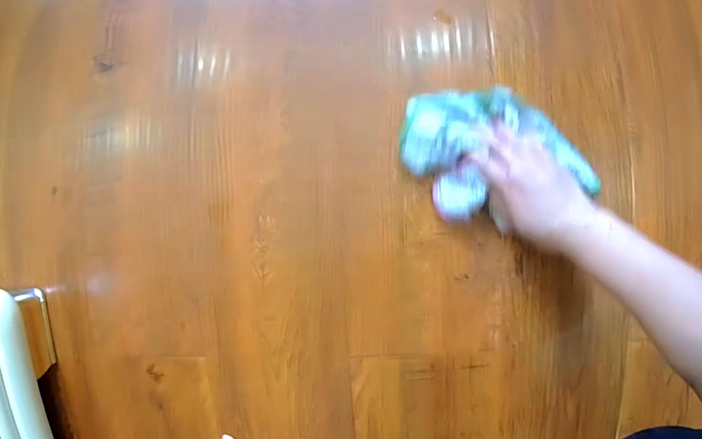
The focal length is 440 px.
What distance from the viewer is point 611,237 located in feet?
1.08

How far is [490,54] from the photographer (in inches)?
17.68

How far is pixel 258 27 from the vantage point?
0.47m

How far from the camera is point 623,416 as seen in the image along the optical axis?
16.99 inches

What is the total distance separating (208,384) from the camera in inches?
18.20

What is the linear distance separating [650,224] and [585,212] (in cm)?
16.9

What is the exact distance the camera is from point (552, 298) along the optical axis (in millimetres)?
439

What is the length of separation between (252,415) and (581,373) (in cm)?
39.6

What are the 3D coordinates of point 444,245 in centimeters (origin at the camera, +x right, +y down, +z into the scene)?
(9.7, 2.7, 44.5)

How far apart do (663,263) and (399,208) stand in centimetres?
26.2

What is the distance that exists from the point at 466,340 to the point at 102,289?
17.44 inches

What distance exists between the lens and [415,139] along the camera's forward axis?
0.42 meters

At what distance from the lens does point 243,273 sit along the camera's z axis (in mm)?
461

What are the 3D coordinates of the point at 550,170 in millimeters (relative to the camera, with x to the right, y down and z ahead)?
(193, -55, 394)

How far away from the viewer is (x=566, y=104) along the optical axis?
44.0 cm

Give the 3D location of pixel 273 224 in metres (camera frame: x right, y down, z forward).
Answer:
(-0.082, 0.004, 0.458)

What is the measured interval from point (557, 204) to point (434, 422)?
0.28 m

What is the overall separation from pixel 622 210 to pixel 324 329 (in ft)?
1.22
